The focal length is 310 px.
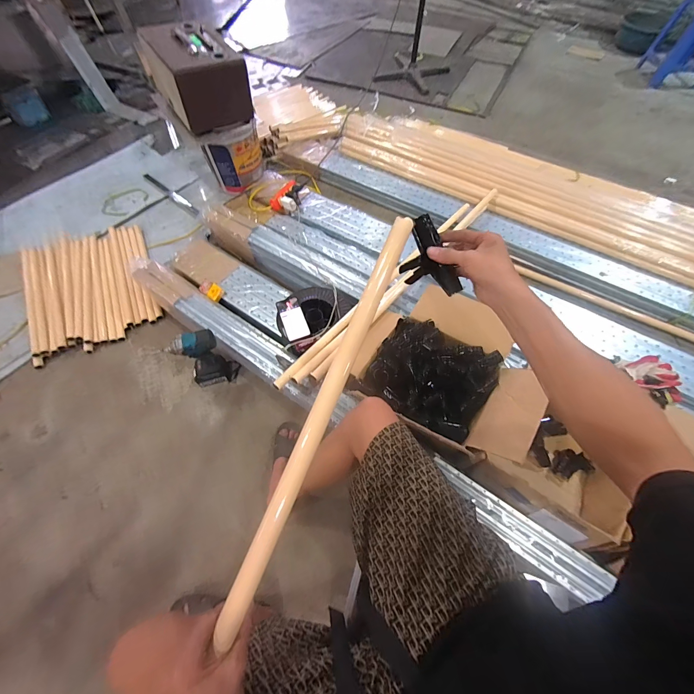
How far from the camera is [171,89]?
1.179m

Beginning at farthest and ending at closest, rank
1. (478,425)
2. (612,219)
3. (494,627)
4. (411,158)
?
1. (411,158)
2. (612,219)
3. (478,425)
4. (494,627)

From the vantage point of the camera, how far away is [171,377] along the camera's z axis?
1.110 metres

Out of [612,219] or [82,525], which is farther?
[612,219]

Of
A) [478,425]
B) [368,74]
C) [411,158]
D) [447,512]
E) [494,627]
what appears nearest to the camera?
[494,627]

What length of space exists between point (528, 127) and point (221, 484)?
229.8 cm

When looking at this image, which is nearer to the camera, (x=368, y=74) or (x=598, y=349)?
(x=598, y=349)

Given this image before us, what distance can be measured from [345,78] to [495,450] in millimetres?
2534

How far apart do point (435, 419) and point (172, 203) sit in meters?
1.641

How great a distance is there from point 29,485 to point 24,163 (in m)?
1.891

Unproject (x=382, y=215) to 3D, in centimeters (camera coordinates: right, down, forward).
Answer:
(16.8, -62.9, 149.9)

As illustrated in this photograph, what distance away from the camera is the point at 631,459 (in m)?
0.323

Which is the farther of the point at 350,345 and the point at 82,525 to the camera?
the point at 82,525

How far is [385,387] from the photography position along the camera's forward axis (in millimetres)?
868

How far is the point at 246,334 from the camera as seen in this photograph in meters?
1.033

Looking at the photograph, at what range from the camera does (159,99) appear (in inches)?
55.63

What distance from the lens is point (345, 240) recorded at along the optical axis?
1335mm

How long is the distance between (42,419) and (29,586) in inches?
18.68

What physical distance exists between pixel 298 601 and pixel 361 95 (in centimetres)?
260.8

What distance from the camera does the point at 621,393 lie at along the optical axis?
1.076ft

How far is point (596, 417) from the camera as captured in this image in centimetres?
34.6

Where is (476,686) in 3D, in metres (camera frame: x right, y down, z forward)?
(0.136, 0.359, 0.337)

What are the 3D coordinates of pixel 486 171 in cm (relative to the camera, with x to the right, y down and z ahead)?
(65.6, -82.3, 148.1)
